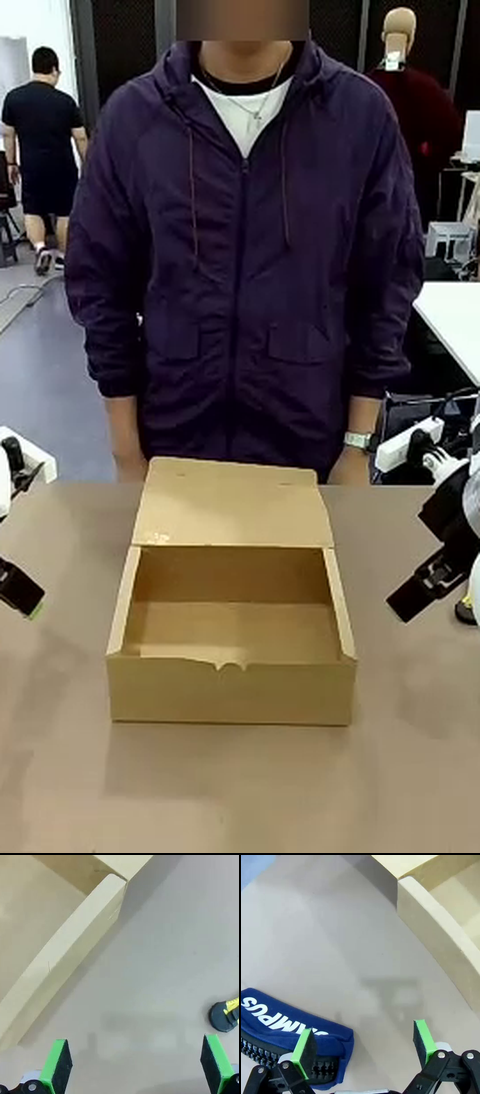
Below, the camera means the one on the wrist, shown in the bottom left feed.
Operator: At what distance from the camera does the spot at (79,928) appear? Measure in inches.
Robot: 7.2 in
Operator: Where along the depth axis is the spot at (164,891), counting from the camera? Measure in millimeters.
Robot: 288 mm
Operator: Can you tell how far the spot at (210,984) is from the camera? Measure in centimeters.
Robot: 27.7 cm
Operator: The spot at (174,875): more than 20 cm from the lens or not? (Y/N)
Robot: Y
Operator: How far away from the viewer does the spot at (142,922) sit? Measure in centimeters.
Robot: 27.9 cm
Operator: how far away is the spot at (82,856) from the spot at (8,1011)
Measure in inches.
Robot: 5.8 in
